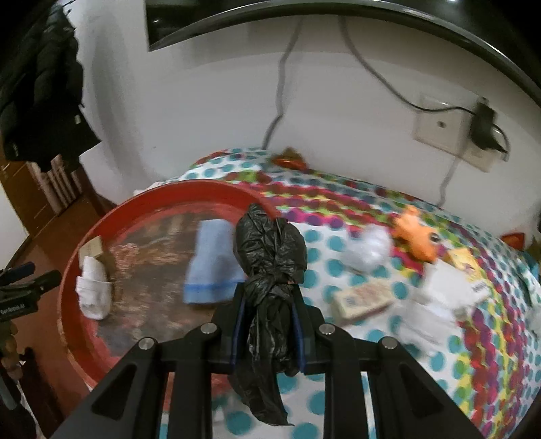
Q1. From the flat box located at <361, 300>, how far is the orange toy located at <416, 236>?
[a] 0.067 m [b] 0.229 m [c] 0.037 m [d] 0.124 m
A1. [d] 0.124 m

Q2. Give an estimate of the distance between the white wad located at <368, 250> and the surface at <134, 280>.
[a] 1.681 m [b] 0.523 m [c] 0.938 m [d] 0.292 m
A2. [d] 0.292 m

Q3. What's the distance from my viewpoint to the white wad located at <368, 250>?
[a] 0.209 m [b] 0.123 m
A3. [a] 0.209 m

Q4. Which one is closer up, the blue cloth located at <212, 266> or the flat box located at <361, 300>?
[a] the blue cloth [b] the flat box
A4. [b] the flat box

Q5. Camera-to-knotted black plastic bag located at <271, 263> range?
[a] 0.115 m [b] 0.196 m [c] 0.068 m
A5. [a] 0.115 m

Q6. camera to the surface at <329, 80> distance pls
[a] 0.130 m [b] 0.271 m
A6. [b] 0.271 m

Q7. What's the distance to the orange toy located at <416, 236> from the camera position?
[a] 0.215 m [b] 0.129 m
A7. [a] 0.215 m

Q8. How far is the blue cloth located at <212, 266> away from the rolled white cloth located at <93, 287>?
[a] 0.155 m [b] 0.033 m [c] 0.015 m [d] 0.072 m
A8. [a] 0.155 m

